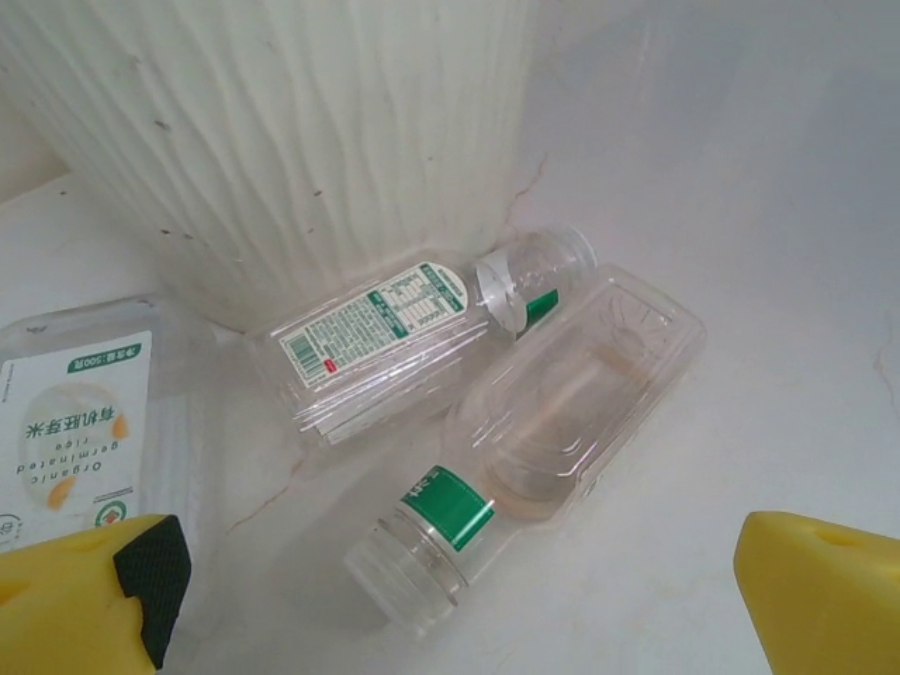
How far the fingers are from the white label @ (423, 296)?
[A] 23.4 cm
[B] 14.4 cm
[B]
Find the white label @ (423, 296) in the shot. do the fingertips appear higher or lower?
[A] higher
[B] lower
[B]
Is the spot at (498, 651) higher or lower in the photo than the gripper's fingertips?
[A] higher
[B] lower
[B]
